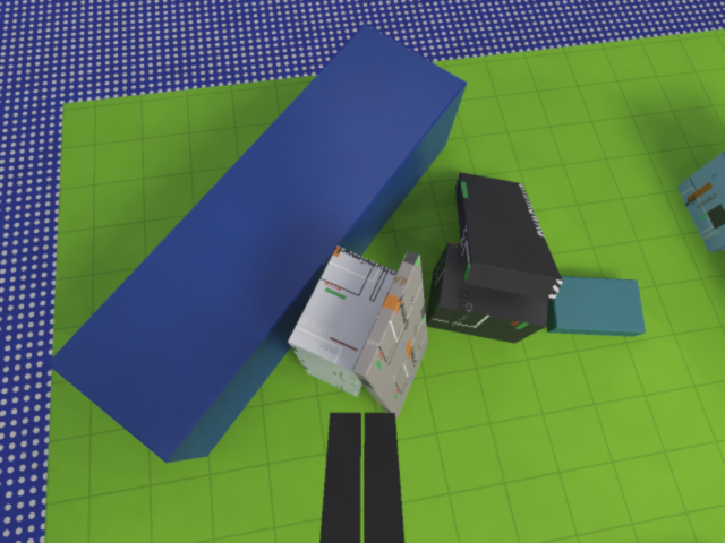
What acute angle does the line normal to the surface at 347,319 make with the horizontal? about 90°
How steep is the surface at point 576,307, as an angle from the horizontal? about 0°
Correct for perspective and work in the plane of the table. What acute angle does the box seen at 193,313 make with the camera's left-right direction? about 55°
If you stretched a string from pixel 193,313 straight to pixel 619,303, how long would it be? about 23.1 centimeters
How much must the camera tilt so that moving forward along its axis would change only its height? about 19°
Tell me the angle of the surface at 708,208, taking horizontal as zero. about 90°
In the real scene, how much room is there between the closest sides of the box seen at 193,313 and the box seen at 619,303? about 9.9 centimeters
